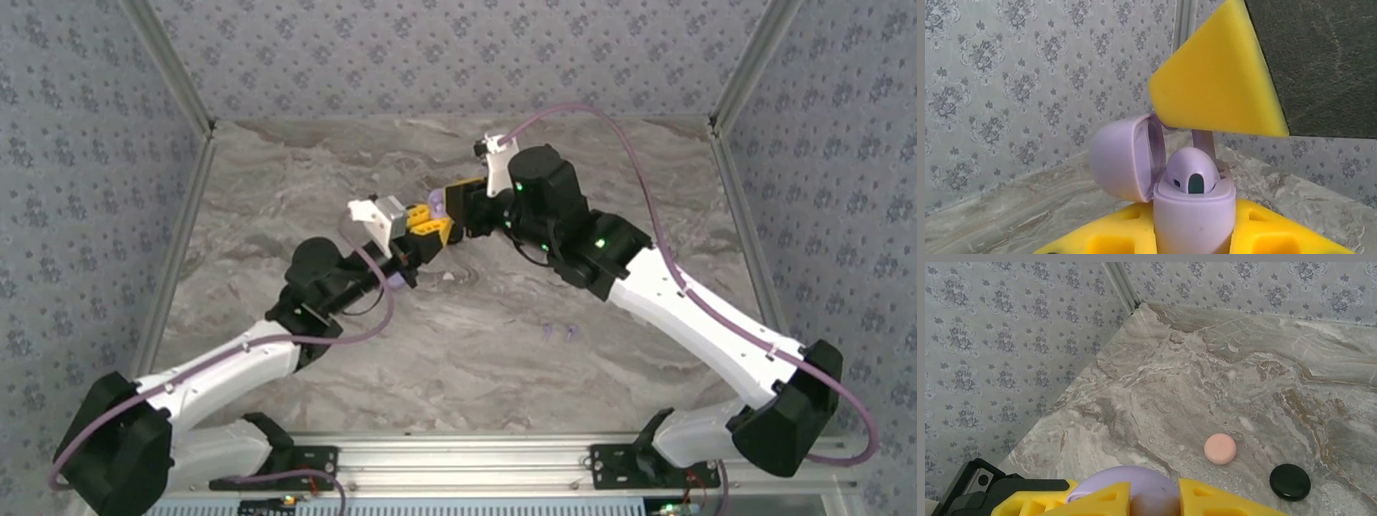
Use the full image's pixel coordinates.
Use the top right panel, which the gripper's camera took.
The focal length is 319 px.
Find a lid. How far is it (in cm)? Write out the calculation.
Location: (1119, 159)
Edges: (1127, 119), (1127, 200)
Span in the image = 200 − 119 = 81 px
True span ≈ 2.0 cm
Depth = focal length × true span / span in the image = 319 × 2.0 / 81 = 7.9 cm
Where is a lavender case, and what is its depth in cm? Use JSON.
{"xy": [1192, 227], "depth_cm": 6.9}
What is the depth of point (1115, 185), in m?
0.078
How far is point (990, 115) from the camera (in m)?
0.529
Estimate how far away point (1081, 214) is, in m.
0.514
